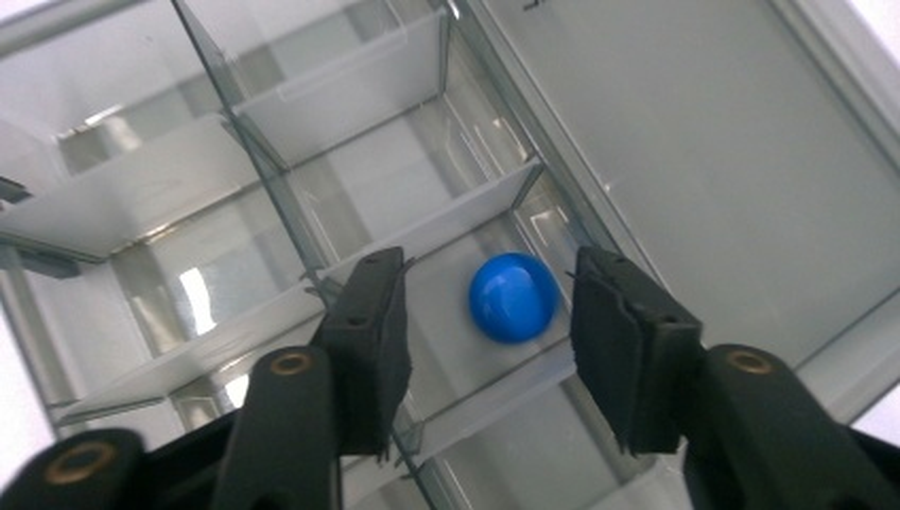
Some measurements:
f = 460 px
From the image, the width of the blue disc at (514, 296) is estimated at 2.6 centimeters.
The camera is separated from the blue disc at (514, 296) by 13.5 centimeters.
